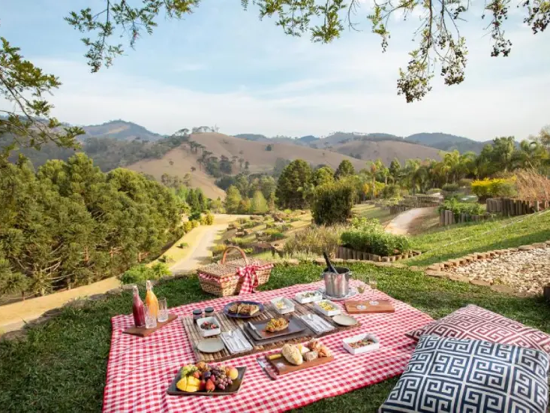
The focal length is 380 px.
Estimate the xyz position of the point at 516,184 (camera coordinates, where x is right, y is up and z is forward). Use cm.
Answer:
(1029, 94, 1629)

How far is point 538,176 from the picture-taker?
14723mm

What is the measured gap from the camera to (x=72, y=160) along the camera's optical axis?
20.0 meters

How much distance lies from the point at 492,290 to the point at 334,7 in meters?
4.16

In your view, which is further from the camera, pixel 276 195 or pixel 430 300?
pixel 276 195

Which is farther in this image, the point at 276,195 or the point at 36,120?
the point at 276,195

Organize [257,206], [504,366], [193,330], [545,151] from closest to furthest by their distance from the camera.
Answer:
1. [504,366]
2. [193,330]
3. [545,151]
4. [257,206]

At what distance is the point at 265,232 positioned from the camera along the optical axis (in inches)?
1127

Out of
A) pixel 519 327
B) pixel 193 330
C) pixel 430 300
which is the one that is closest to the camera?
pixel 519 327

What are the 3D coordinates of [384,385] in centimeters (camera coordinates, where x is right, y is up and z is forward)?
(80, -131, 281)

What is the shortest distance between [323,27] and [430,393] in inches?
138

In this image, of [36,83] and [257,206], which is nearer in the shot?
[36,83]

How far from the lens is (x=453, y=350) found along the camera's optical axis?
99.4 inches

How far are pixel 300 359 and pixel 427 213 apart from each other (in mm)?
18852

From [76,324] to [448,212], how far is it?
575 inches

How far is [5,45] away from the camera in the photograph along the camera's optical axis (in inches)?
114

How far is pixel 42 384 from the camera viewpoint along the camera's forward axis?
302cm

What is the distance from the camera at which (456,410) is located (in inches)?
83.8

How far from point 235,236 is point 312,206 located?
38.3 feet

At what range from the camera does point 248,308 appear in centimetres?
371

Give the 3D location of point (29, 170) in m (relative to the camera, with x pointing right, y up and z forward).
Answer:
(-10.51, 1.52, 16.43)

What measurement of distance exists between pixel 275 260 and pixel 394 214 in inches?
804

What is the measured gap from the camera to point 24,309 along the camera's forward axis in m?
15.2
